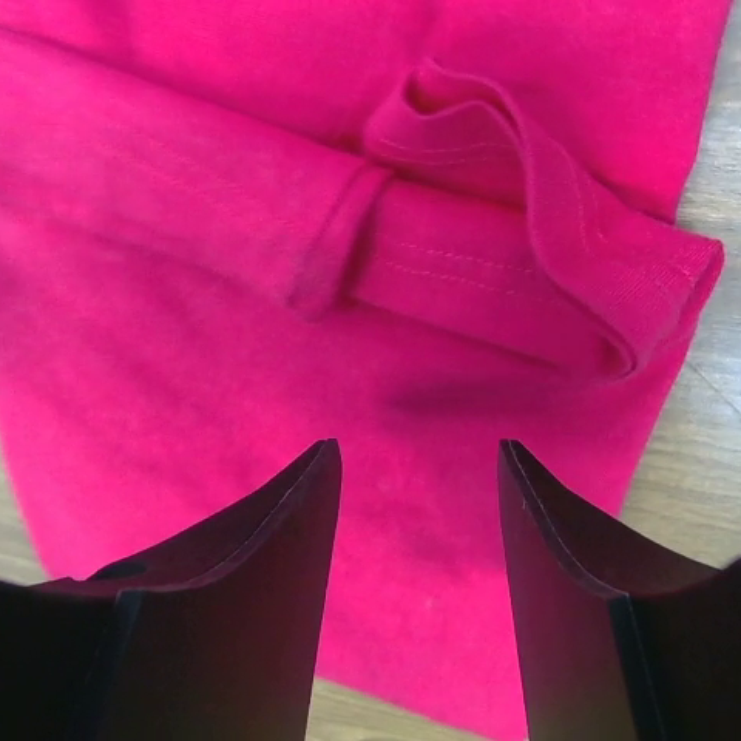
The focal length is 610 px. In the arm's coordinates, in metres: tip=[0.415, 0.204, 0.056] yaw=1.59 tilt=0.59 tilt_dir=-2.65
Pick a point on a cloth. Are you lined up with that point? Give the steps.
Cloth: pixel (267, 227)
Where the gripper would land: (442, 418)
Offset right in the picture ≈ -0.036 m
Offset up in the picture ≈ 0.054 m
Picture right, in the arm's axes = (cos(yaw), sin(yaw)) = (cos(1.59), sin(1.59)) = (-0.019, 1.000)
Picture up, in the arm's axes = (-sin(yaw), cos(yaw)) = (-1.000, -0.019)
Move = offset right × picture right + offset up × picture up = -0.036 × (-0.019, 1.000) + 0.054 × (-1.000, -0.019) = (-0.053, -0.037) m
Goal = tip + move = (0.415, 0.204) + (-0.053, -0.037) = (0.362, 0.167) m
Distance to move = √((-0.053)² + (-0.037)²) = 0.065 m
Lined up (within 0.02 m)? 0.065 ≥ 0.02, so no
